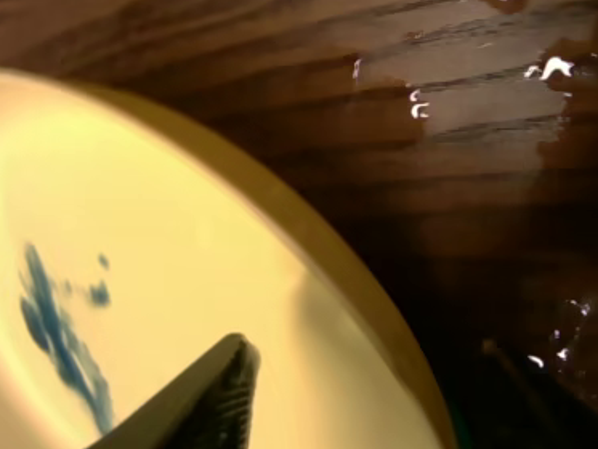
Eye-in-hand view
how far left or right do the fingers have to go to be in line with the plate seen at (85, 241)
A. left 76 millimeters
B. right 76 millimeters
A
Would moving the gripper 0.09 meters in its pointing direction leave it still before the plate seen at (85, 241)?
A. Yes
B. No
B
